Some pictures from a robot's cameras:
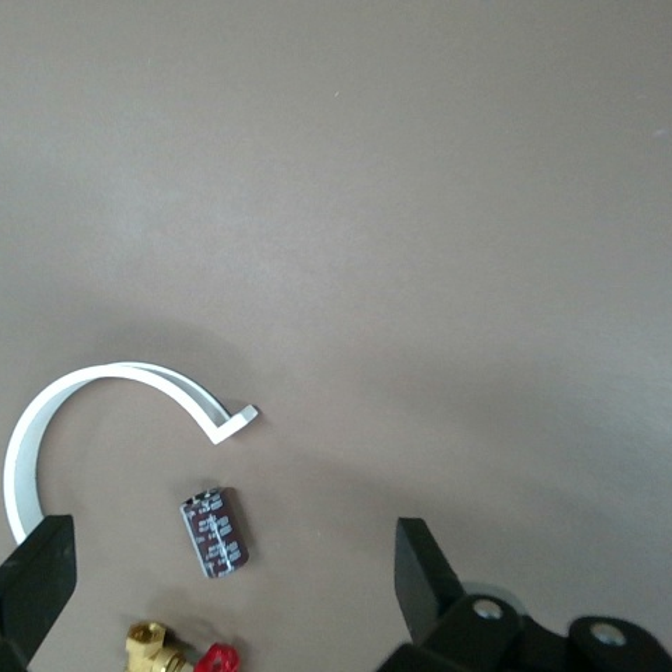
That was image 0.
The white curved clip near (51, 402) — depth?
35 cm
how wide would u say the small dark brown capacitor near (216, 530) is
3 cm
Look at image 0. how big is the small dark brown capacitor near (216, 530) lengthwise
5 cm
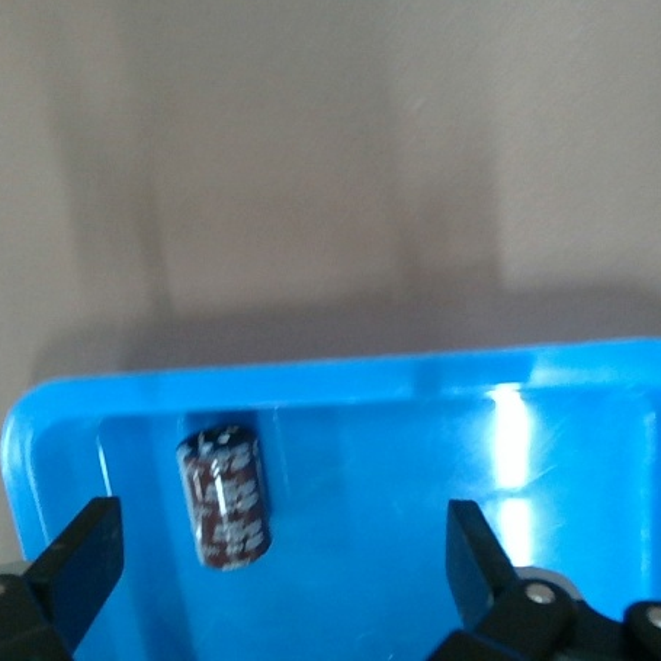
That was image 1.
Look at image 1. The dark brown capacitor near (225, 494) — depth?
20 cm
